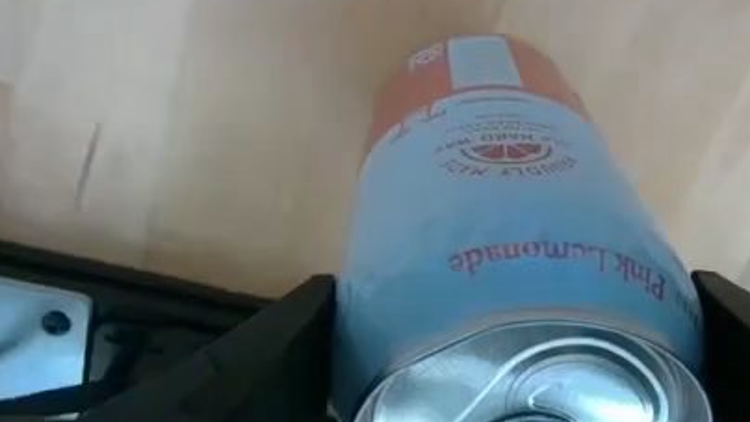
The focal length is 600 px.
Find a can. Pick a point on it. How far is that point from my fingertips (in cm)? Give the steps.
Where the fingertips would meet: at (492, 301), depth ~ 11.0 cm
Can: at (524, 411), depth ~ 8.6 cm
Forward = object depth - fingertip depth = 8.6 - 11.0 = -2.4 cm
Right of the fingertips ~ 0.3 cm
Down from the fingertips ~ 1.2 cm
Distance = sqrt(forward**2 + right**2 + down**2) = sqrt((-2.4)**2 + 0.3**2 + 1.2**2) = 2.7 cm
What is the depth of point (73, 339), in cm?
20.5
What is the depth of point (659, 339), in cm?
8.1
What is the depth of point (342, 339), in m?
0.092
